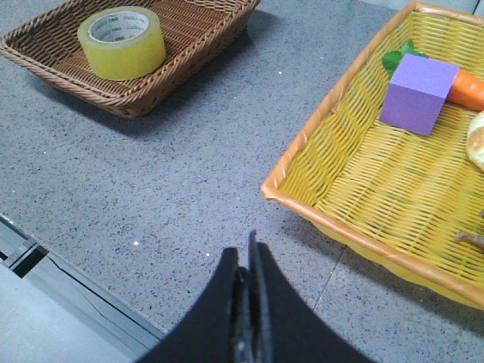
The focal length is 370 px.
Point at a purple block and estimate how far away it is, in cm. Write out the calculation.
Position in the image: (420, 83)
Endpoints: (391, 81), (442, 103)
Size in pixels = sqrt((442 - 391)**2 + (103 - 81)**2) = 56 px
True size ~ 5.7 cm
Distance from the camera = focal length * true size / size in pixels = 370 * 5.7 / 56 = 37.7 cm
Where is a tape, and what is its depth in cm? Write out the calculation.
Position in the image: (130, 56)
Endpoints: (84, 52), (162, 34)
Size in pixels = sqrt((162 - 84)**2 + (52 - 34)**2) = 80 px
True size ~ 10.5 cm
Distance from the camera = focal length * true size / size in pixels = 370 * 10.5 / 80 = 48.6 cm
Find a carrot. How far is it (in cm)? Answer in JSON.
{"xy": [466, 92], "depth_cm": 44.2}
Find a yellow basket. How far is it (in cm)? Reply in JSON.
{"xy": [392, 192], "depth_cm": 38.6}
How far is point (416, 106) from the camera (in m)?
0.41
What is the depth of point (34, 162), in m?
0.44
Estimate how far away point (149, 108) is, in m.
0.47
